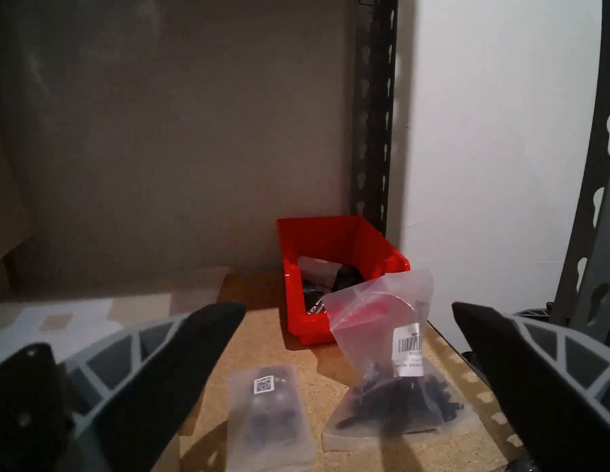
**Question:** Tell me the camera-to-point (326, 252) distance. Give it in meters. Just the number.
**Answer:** 0.405

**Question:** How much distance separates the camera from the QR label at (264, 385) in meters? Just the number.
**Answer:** 0.233

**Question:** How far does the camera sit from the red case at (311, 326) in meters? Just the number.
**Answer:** 0.259

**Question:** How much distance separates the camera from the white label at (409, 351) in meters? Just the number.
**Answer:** 0.190

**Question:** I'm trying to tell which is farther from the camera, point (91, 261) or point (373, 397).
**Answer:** point (91, 261)

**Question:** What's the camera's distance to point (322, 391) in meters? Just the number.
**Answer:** 0.236

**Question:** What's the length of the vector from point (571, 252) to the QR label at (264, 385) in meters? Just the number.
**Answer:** 0.214

